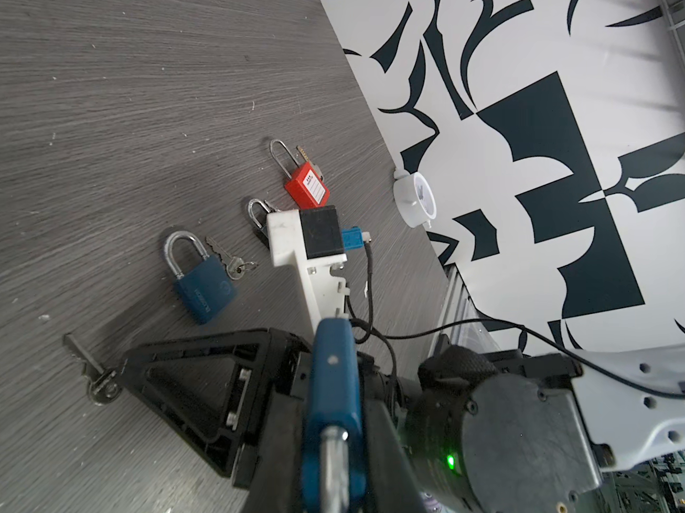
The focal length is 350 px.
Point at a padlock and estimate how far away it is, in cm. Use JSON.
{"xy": [203, 287], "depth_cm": 25.2}
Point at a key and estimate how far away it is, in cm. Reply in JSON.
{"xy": [235, 263], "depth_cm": 29.9}
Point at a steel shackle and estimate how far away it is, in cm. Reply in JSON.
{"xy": [179, 235], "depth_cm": 26.3}
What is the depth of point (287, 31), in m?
0.500
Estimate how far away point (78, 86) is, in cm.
23.9
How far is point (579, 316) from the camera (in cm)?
69.0
